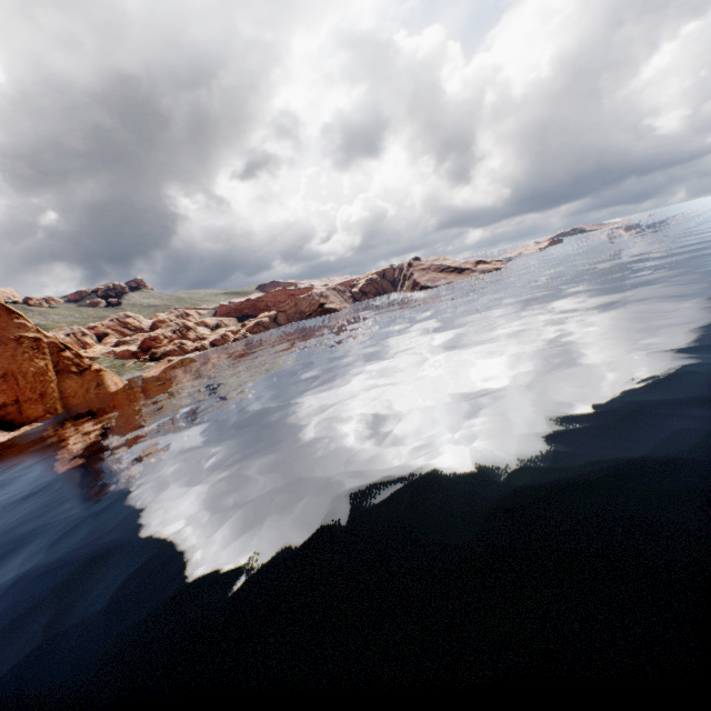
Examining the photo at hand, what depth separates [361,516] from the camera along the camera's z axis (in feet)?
43.4

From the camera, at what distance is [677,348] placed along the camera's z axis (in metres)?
20.6

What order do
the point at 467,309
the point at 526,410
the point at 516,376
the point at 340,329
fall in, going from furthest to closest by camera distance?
the point at 340,329 → the point at 467,309 → the point at 516,376 → the point at 526,410

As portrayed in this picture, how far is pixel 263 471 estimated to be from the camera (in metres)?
18.7

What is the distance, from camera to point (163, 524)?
1605 cm

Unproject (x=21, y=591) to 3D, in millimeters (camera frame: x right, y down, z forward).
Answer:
(-13066, 9240, 13914)

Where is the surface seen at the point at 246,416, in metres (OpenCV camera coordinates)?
(-8.91, 4.93, 28.94)

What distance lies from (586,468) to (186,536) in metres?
15.8

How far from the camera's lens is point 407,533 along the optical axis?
11766 millimetres

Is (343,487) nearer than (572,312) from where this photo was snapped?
Yes

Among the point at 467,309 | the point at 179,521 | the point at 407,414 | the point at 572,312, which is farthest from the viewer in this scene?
the point at 467,309

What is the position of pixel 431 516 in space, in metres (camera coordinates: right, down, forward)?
(2.63, 5.55, 12.29)

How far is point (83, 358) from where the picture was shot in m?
60.1

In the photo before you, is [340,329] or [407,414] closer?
[407,414]

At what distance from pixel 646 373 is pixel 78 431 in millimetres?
50351

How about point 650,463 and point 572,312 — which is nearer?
point 650,463

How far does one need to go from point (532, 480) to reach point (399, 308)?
2601 inches

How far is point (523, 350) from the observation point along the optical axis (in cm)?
2717

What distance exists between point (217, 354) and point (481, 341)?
203 feet

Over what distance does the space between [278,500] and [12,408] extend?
56.8m

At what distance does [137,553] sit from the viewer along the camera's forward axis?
1441 centimetres

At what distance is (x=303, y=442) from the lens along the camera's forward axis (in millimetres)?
20922

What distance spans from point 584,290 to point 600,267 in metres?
22.0
